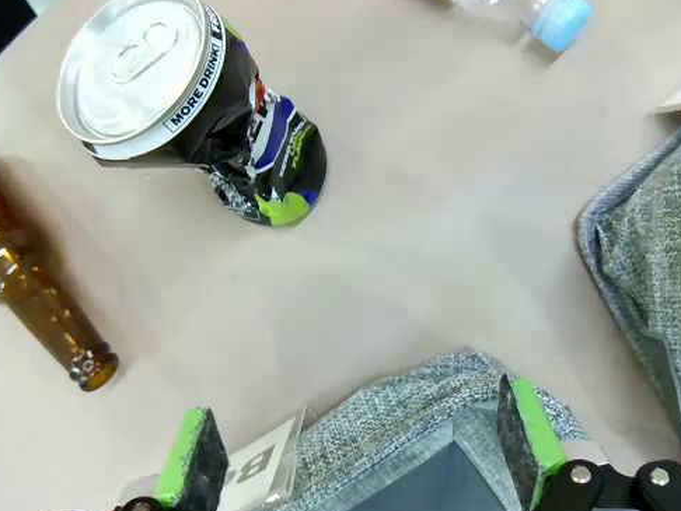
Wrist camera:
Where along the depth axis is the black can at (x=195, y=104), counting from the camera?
131mm
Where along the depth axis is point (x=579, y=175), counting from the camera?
231mm
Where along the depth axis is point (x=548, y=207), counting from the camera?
232mm
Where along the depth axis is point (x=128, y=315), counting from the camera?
257mm
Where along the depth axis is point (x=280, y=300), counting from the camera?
246mm
